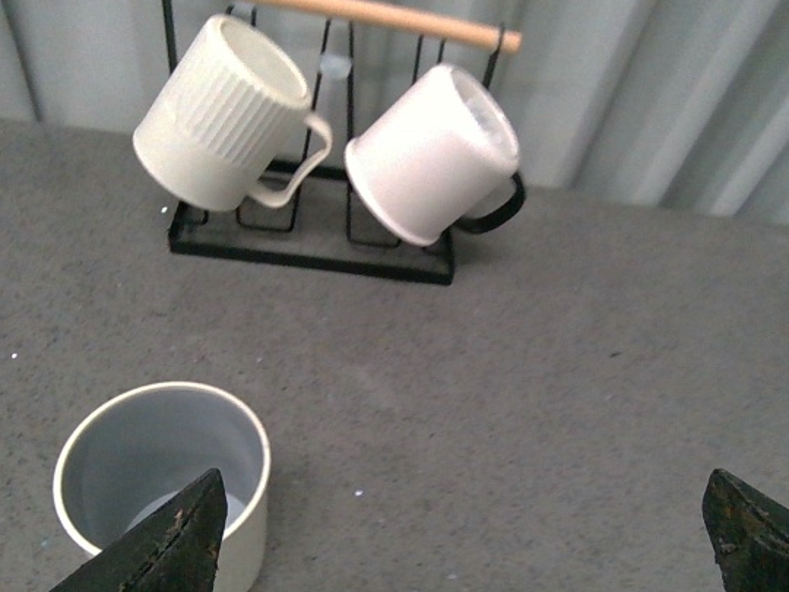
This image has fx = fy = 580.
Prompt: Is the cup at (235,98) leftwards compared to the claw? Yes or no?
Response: Yes.

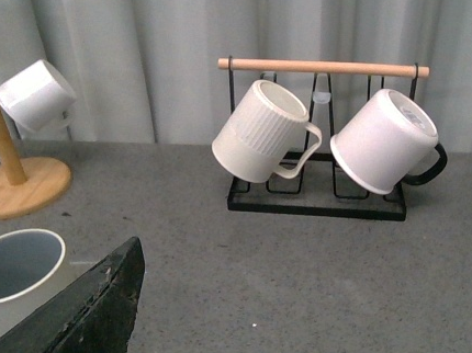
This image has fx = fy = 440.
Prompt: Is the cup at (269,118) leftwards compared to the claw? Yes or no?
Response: Yes.

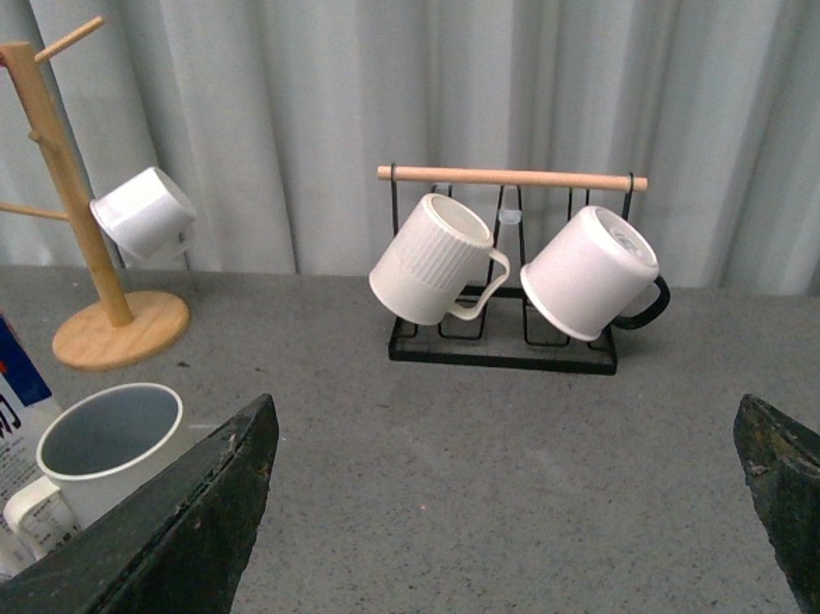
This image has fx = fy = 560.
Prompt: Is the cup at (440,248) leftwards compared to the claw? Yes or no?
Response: Yes.

